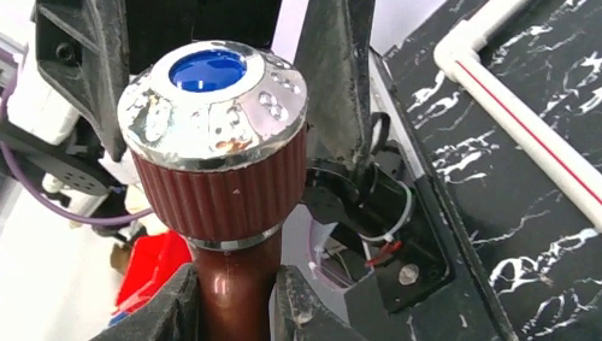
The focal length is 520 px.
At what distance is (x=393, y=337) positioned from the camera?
437 millimetres

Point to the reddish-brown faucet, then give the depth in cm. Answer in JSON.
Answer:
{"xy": [219, 154], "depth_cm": 9.2}

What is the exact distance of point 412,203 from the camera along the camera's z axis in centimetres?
48.4

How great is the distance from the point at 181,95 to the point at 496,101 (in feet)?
1.33

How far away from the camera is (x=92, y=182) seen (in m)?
0.53

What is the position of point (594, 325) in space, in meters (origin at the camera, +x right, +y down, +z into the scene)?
(0.182, 0.097, 0.328)

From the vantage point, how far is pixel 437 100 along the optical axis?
0.56 metres

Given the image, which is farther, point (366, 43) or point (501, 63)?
point (501, 63)

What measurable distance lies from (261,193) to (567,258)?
0.33m

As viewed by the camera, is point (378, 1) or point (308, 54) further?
point (378, 1)

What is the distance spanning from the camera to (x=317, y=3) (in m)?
0.22

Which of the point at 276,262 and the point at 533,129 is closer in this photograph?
the point at 276,262

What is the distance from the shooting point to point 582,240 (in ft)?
1.20

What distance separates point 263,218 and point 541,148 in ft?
1.13

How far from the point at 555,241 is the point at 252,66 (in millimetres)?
340

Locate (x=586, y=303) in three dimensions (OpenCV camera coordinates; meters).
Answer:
(0.182, 0.085, 0.339)

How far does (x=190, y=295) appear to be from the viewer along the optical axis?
4.62 inches

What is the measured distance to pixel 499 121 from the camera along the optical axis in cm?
45.3
